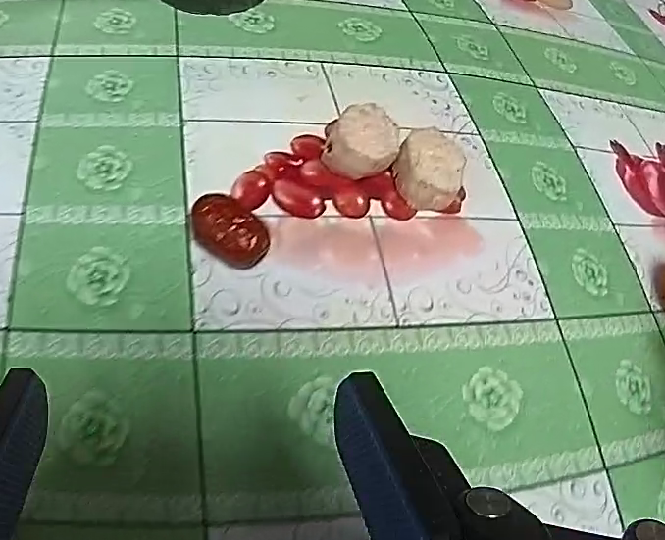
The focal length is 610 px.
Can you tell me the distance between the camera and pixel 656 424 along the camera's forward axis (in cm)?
20.8

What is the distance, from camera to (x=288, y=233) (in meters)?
0.214

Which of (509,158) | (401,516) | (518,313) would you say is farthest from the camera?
(509,158)

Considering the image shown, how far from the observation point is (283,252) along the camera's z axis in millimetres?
209

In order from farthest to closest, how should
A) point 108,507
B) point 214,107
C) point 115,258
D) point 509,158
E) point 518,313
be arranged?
point 509,158 > point 214,107 > point 518,313 > point 115,258 > point 108,507

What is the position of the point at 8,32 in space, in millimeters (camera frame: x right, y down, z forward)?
(-152, -116, 245)

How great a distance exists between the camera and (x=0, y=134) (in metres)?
0.208

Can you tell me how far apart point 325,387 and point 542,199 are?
5.56 inches

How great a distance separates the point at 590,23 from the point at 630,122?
4.70 inches

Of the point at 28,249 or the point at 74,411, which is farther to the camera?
the point at 28,249

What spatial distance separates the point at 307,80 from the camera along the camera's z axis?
0.268m

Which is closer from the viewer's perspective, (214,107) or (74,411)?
(74,411)

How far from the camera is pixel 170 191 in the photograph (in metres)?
0.212

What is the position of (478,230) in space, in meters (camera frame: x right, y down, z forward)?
(0.059, -0.015, 0.239)

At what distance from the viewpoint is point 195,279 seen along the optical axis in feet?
0.635

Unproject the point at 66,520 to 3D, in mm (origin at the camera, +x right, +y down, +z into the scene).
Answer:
(-67, 68, 139)

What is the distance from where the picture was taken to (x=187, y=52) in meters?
0.262

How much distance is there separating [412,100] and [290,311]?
0.134 m

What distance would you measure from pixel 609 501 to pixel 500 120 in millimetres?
184

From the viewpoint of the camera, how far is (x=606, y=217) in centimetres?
26.9

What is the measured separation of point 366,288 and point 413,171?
1.98 inches

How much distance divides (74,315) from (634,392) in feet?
0.677

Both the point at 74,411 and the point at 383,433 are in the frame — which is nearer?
the point at 383,433
